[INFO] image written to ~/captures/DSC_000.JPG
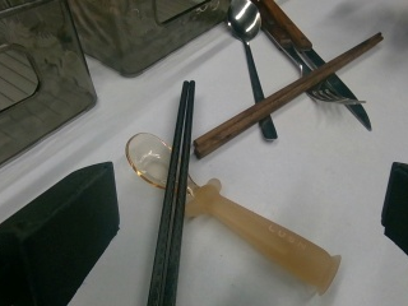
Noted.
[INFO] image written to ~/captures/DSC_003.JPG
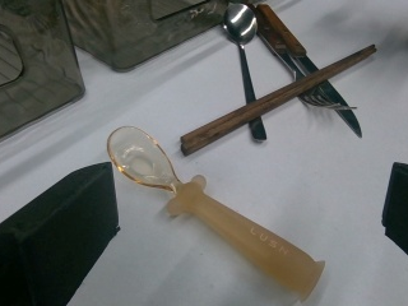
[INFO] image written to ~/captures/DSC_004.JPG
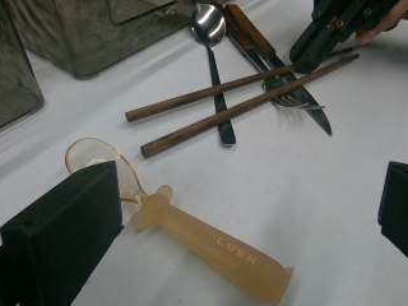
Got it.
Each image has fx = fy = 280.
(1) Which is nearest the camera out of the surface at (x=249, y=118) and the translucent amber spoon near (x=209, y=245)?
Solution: the translucent amber spoon near (x=209, y=245)
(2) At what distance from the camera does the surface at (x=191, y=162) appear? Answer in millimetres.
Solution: 175 mm
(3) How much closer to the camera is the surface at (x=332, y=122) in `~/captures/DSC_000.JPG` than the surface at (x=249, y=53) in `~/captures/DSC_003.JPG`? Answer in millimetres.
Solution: 59 mm
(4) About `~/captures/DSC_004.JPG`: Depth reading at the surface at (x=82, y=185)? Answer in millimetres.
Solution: 73 mm
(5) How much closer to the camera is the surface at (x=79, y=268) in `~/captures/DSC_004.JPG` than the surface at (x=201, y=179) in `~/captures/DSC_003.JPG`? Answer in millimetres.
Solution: 85 mm
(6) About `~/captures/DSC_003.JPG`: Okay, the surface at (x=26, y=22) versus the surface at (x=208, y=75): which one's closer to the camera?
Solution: the surface at (x=26, y=22)
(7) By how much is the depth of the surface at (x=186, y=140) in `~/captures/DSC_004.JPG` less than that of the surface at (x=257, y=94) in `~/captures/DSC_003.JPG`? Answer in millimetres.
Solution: 36 mm
